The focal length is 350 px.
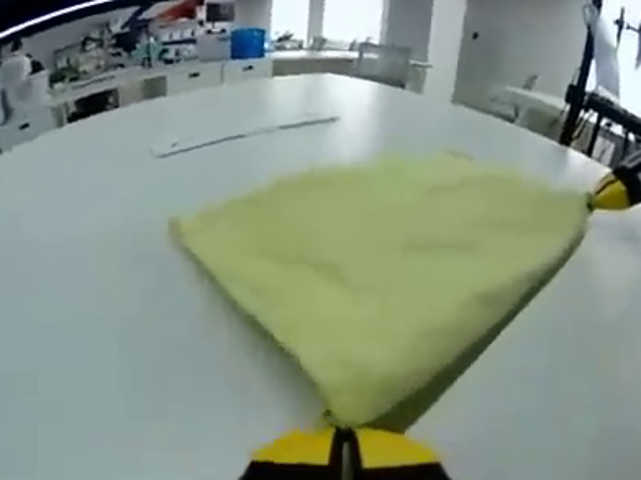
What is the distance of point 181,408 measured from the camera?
0.13 metres

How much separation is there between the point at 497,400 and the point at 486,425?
16 millimetres

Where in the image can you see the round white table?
[15, 374]

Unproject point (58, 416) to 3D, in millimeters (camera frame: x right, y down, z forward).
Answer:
(-133, 81, 118)

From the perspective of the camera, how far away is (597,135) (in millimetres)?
1337

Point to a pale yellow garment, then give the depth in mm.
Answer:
(392, 267), 212 mm

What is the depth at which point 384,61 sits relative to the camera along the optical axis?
2667mm

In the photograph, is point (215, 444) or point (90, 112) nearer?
point (215, 444)

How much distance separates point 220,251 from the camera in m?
0.22

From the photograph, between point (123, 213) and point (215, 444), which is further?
point (123, 213)

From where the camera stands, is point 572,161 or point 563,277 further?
point 572,161

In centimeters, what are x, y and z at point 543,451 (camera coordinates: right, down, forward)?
(10.0, 9.2, 10.9)

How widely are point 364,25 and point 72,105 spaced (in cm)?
465.3

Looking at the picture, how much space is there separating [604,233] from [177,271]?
41.0cm

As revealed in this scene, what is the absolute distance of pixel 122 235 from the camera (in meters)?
0.25

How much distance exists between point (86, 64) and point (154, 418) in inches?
251.65

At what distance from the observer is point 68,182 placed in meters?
0.36

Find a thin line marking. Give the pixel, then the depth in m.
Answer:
(241, 136), 0.469 m

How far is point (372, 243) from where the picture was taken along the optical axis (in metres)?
0.23

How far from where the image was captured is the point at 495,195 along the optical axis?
0.32 m
